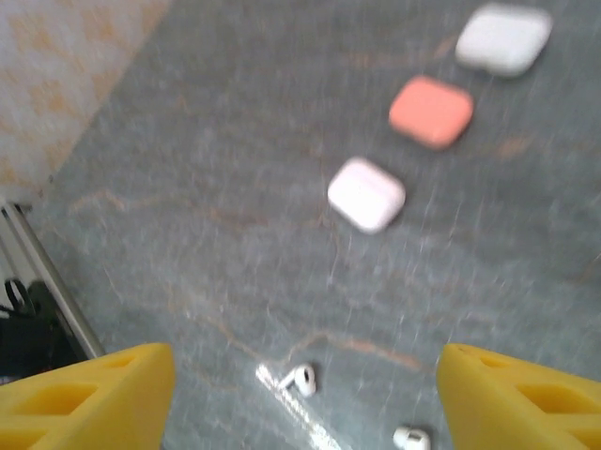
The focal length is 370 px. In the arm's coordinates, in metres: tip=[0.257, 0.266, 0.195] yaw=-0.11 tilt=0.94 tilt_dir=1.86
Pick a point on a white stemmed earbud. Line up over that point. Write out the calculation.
White stemmed earbud: at (406, 435)
Going straight down, the gripper lands at: (432, 366)
Gap right in the image ≈ -0.020 m
Gap up in the image ≈ -0.041 m
Image right, in the arm's axes = (cos(yaw), sin(yaw)) = (cos(-0.11), sin(-0.11)) = (0.994, -0.110)
Image up, in the arm's axes = (-sin(yaw), cos(yaw)) = (0.110, 0.994)
Move = gap right × image right + gap up × image up = -0.020 × (0.994, -0.110) + (-0.041) × (0.110, 0.994) = (-0.024, -0.039) m
Target = tip + move = (0.257, 0.266) + (-0.024, -0.039) = (0.233, 0.227) m
Distance to move = √((-0.024)² + (-0.039)²) = 0.046 m
Lined up before moving (within 0.02 m)? 0.046 ≥ 0.02, so no
